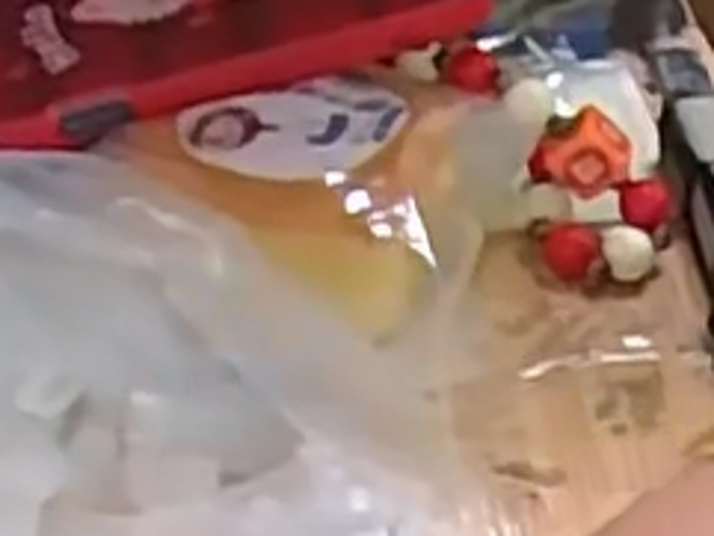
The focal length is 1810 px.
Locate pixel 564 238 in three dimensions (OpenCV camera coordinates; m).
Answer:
(0.046, -0.007, 0.402)

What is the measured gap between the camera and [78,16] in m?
0.41

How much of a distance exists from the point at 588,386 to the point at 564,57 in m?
0.11

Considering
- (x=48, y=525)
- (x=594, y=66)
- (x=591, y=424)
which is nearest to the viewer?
(x=48, y=525)

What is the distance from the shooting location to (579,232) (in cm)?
40.1

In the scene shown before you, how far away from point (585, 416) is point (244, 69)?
0.10 metres

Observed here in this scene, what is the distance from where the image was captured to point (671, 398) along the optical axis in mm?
380

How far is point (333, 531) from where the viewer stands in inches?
13.48

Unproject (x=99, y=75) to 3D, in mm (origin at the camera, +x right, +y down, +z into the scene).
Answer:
(-57, -43, 400)

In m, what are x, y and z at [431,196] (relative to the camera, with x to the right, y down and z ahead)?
(0.016, -0.015, 0.384)

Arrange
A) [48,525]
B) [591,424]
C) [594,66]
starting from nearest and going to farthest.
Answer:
[48,525] < [591,424] < [594,66]

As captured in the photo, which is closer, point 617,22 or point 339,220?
point 339,220

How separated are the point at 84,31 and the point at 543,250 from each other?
0.12m

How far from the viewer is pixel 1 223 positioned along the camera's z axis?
316 millimetres

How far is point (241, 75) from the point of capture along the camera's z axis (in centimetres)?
39.4

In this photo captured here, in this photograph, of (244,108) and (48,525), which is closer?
(48,525)

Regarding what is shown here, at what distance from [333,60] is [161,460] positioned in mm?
98

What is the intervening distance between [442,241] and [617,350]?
4.5 cm

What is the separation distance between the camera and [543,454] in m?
0.37

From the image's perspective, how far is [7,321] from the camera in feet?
1.11

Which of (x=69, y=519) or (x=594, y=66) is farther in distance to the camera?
(x=594, y=66)

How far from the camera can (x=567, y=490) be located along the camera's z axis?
1.189 feet

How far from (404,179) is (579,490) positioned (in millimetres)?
73
